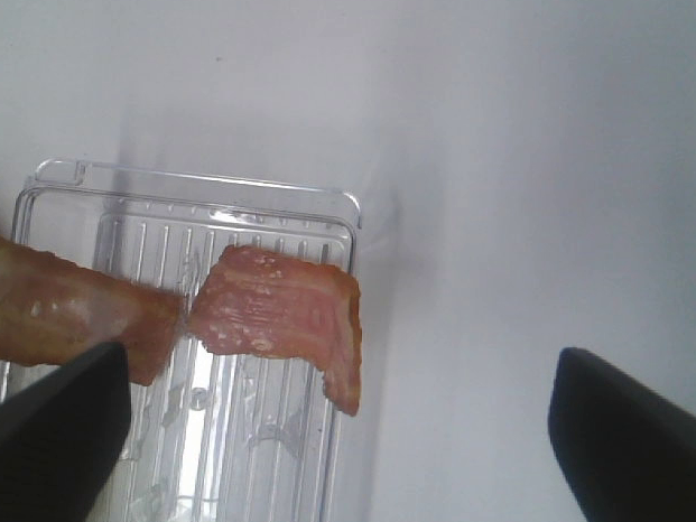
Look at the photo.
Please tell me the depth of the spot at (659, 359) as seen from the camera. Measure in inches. 9.6 inches
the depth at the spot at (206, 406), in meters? 0.257 meters
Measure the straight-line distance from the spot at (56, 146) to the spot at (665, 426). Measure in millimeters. 268 millimeters
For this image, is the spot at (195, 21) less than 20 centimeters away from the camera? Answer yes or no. No
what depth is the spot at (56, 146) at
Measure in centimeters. 26.4 centimeters
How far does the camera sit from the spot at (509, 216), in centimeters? 24.9 centimeters
